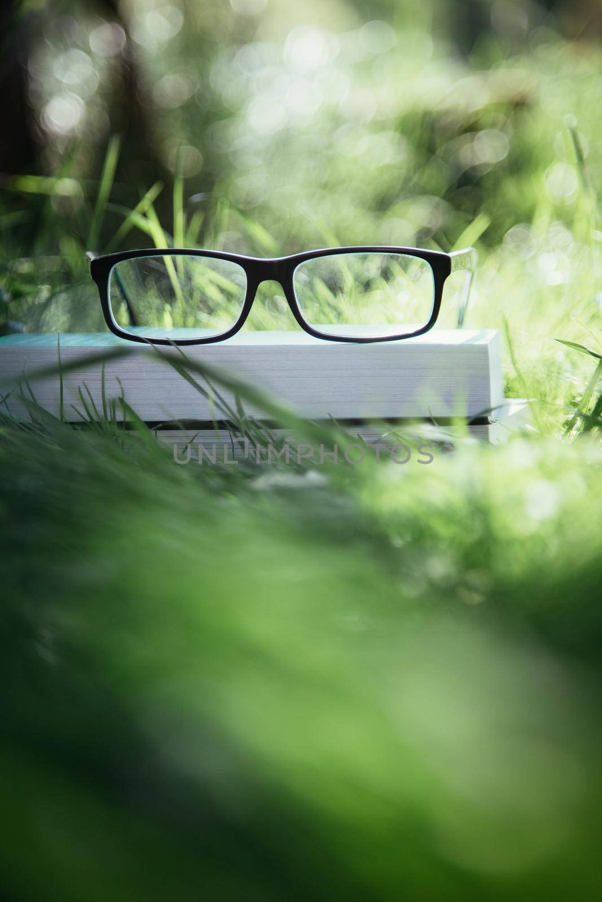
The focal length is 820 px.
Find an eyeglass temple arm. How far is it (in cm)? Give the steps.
Position in the image: (469, 268)
Opposite edges: (460, 328), (466, 247)
Span in the image = √((466 − 460)² + (328 − 247)²) = 81 px
Actual span ≈ 3.3 cm
Distance = focal length × actual span / span in the image = 820 × 3.3 / 81 = 33.4 cm
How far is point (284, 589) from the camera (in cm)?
14.1
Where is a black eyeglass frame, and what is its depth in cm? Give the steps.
Position in the image: (284, 279)
Opposite edges: (100, 292), (471, 279)
Span in the image = √((471 − 100)² + (292 − 279)²) = 371 px
Actual span ≈ 13.1 cm
Distance = focal length × actual span / span in the image = 820 × 13.1 / 371 = 29.0 cm
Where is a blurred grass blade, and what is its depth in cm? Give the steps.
Position in the image: (104, 190)
Opposite edges: (90, 250), (117, 135)
Span in the image = √((117 − 90)² + (250 − 135)²) = 118 px
Actual span ≈ 5.8 cm
Distance = focal length × actual span / span in the image = 820 × 5.8 / 118 = 40.3 cm
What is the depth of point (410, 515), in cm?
15.8
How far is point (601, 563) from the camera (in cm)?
14.6
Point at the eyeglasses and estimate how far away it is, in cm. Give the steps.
Position in the image: (304, 282)
Opposite edges: (101, 296), (469, 285)
Span in the image = √((469 − 101)² + (296 − 285)²) = 368 px
Actual span ≈ 14.4 cm
Distance = focal length × actual span / span in the image = 820 × 14.4 / 368 = 32.1 cm
